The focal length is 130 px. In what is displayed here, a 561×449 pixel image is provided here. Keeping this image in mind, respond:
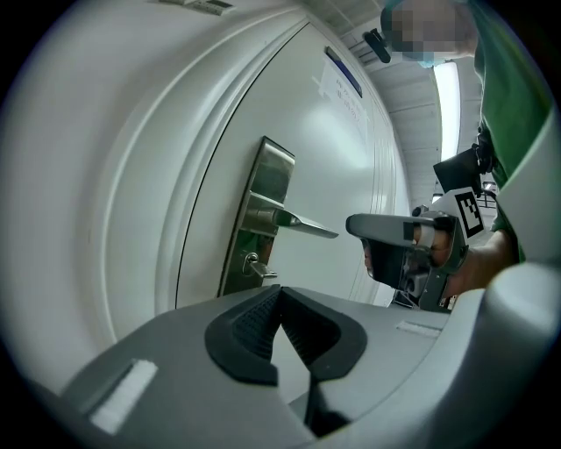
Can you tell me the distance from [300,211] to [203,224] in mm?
160

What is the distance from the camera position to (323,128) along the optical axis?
0.26 metres

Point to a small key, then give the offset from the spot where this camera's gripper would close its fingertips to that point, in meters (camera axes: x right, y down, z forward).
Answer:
(257, 267), offset (-0.041, 0.010, 0.078)

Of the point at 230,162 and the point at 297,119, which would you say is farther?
the point at 297,119

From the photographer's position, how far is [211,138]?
13.5cm

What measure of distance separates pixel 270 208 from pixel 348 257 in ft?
1.03

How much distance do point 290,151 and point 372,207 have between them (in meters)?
0.46

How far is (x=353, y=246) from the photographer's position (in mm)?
386

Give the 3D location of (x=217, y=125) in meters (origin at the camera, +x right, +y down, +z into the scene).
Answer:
(-0.078, -0.123, 0.136)

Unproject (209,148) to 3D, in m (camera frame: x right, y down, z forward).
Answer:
(-0.085, -0.090, 0.136)

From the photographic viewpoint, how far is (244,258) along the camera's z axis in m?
0.18

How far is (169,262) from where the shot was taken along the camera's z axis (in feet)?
0.40

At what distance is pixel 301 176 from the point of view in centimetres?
23.4

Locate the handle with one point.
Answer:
[301, 226]

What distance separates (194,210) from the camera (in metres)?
0.14

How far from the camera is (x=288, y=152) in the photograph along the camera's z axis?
0.674ft

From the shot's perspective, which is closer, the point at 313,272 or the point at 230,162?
the point at 230,162

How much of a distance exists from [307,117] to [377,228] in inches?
9.87

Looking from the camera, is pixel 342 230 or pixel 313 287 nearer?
pixel 313 287
